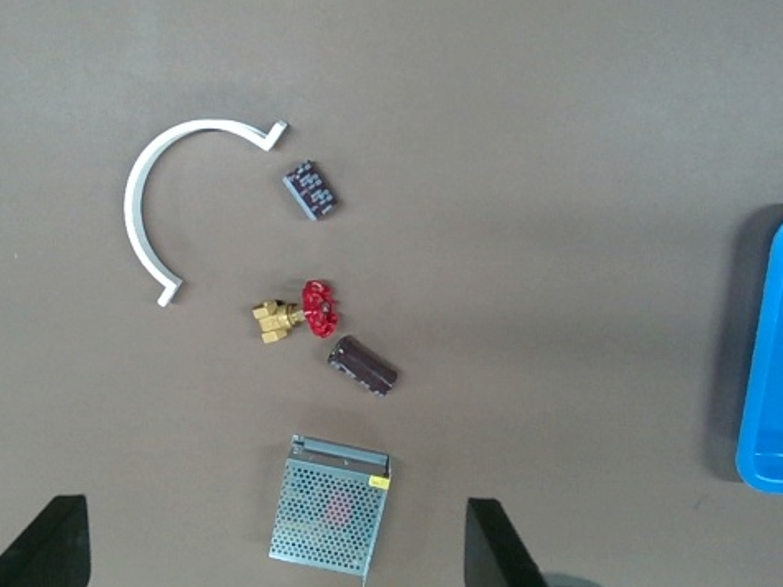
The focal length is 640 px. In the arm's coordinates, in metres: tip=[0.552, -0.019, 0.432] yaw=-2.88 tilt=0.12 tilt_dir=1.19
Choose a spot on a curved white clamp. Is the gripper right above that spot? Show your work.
Curved white clamp: pixel (266, 140)
Spot straight below the gripper: (339, 273)
Offset right in the picture ≈ -0.060 m
Offset up in the picture ≈ 0.120 m
Picture right, in the arm's axes = (cos(yaw), sin(yaw)) = (cos(-2.88), sin(-2.88)) = (-0.966, -0.259)
Picture up, in the arm's axes = (-sin(yaw), cos(yaw)) = (0.259, -0.966)
Move = offset right * picture right + offset up * picture up = -0.060 * (-0.966, -0.259) + 0.120 * (0.259, -0.966) = (0.089, -0.100) m
Target = tip + move = (0.552, -0.019) + (0.089, -0.100) = (0.641, -0.119) m
Distance to move = sqrt(0.089^2 + (-0.100)^2) = 0.134 m
Lined up (within 0.02 m)? 0.134 >= 0.02, so no
